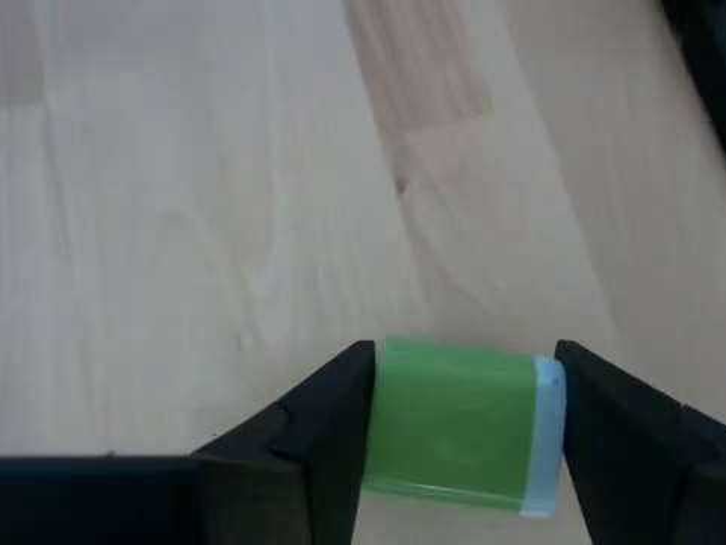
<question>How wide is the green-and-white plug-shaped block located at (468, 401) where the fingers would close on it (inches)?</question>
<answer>Around 1.4 inches across.</answer>
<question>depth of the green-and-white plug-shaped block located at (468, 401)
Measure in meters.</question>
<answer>About 0.090 meters.</answer>
